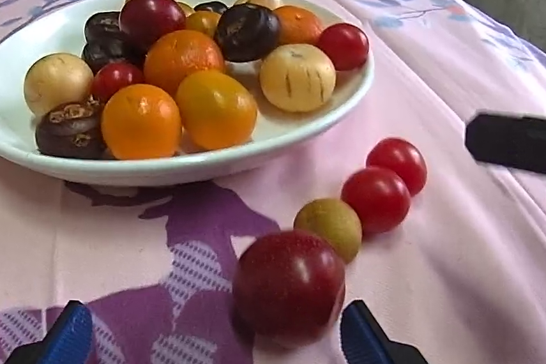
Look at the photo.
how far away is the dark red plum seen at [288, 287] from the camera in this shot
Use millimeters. About 117 mm from the camera.
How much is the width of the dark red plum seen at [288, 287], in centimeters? Maybe 3.7 cm.
